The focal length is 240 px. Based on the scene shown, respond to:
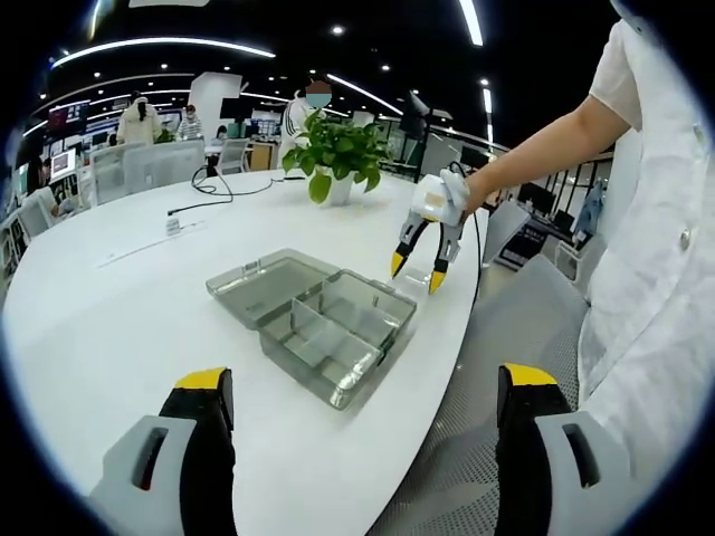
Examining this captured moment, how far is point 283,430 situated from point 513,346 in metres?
0.268

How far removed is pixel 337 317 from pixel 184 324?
0.687 feet

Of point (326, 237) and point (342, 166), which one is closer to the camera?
point (326, 237)

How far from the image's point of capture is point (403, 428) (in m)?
0.188

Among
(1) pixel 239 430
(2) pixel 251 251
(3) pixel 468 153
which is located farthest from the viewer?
(3) pixel 468 153

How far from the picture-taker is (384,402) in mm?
213

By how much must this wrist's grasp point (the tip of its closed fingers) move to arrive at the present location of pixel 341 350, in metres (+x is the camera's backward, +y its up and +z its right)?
(-0.148, -0.039, -0.029)

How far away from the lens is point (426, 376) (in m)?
0.250

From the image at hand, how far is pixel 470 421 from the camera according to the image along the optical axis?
186 millimetres

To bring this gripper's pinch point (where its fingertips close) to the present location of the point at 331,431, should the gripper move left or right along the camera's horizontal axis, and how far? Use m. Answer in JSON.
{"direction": "left", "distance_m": 0.032}

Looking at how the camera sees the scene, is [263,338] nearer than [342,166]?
Yes

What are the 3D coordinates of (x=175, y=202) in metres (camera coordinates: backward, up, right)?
(-0.572, 0.211, -0.614)

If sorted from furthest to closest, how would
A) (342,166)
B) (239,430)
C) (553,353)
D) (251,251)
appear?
(342,166) → (251,251) → (553,353) → (239,430)

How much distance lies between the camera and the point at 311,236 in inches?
20.79

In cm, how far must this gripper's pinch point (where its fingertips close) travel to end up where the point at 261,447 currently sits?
13.4

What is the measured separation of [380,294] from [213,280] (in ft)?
0.756

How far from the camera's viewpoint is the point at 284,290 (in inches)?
11.80

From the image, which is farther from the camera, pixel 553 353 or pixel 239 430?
pixel 553 353

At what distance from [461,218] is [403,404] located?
0.948 ft

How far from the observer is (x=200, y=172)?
84.2 centimetres

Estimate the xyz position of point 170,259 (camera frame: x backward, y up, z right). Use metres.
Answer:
(-0.329, 0.014, -0.357)

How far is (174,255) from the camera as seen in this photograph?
1.131ft

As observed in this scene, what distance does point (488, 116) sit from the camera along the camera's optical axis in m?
4.031

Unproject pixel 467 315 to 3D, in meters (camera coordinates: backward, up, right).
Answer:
(-0.376, -0.084, 0.182)

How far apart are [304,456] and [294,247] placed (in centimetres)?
38.8

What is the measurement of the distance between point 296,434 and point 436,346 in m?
0.213

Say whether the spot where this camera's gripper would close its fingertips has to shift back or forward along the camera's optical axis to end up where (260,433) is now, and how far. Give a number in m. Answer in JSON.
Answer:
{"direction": "forward", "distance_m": 0.039}
